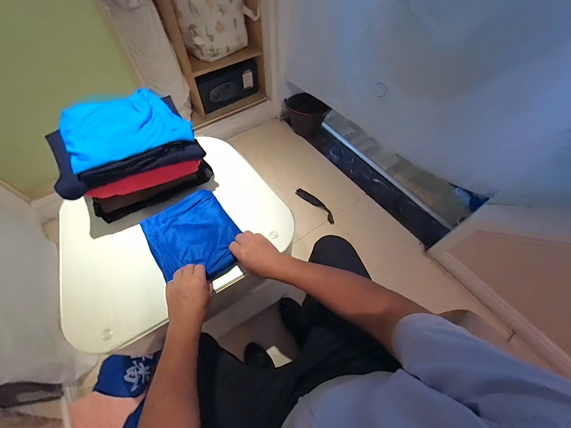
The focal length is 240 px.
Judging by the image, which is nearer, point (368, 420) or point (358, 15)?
point (368, 420)

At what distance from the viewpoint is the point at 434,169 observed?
1258 mm

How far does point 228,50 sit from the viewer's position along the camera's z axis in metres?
1.432

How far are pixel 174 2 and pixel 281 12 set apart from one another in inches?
21.09

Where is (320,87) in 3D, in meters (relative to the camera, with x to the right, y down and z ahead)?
(0.212, -0.762, 1.461)

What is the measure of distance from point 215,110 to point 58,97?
2.671 ft

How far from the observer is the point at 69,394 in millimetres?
870

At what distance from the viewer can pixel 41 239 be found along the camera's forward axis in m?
1.212

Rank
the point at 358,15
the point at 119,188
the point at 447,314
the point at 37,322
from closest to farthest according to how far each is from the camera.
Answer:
1. the point at 447,314
2. the point at 119,188
3. the point at 37,322
4. the point at 358,15

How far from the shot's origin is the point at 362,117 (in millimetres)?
1403

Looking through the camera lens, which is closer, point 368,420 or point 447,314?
point 368,420

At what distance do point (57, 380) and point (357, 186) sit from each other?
1.569 metres

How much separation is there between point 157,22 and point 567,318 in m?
2.100

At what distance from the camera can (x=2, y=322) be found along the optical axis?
2.532 feet

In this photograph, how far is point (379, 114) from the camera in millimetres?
1277

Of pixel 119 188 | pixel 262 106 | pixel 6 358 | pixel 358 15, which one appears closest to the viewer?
pixel 119 188

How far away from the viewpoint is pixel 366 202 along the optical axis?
1.410 metres

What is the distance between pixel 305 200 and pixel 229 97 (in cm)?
88.7

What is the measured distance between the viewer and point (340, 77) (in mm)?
1335

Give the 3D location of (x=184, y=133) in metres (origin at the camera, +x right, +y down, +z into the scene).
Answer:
(-0.254, -0.202, 0.607)

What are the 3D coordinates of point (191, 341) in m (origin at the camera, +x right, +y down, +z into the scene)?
(-0.168, 0.228, 0.432)

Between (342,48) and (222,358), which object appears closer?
(222,358)

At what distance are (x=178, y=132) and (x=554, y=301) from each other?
1.329 m
